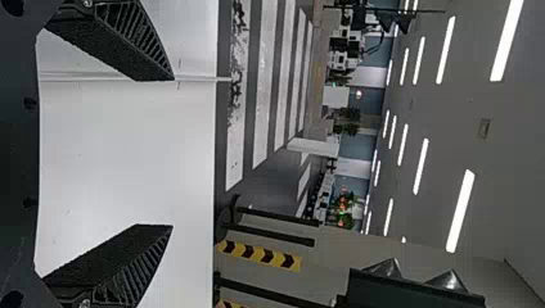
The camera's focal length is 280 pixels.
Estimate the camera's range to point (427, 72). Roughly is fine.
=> 6.6 meters
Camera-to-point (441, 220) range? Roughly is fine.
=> 4.4 meters
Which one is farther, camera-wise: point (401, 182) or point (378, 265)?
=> point (401, 182)
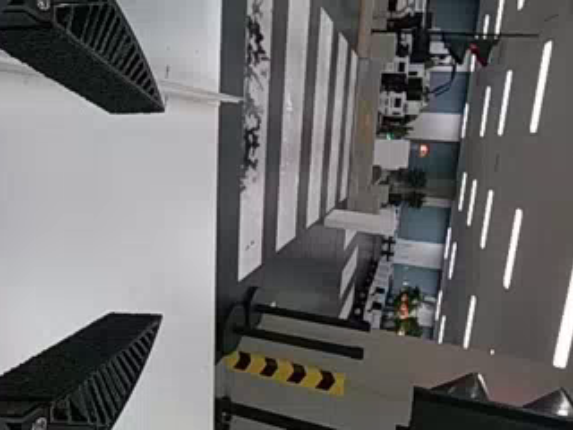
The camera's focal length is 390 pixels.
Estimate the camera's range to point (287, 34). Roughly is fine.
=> 3.0 meters
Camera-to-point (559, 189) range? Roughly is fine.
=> 4.3 meters
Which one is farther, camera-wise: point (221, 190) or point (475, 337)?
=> point (475, 337)
